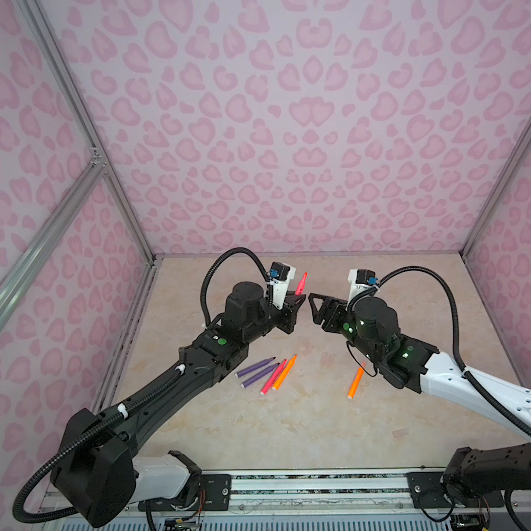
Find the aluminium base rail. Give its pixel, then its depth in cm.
(366, 483), 76.8 cm
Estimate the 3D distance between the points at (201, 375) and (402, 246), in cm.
96.2
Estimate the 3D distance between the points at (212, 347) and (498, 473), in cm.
52.6
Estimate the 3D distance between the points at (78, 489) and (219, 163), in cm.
84.6
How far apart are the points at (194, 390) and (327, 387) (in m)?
0.471
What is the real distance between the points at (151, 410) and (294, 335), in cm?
59.7
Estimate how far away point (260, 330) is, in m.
0.650
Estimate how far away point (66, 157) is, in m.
0.829
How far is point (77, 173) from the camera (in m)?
0.871
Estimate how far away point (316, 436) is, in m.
0.830
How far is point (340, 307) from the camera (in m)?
0.663
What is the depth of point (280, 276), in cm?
65.4
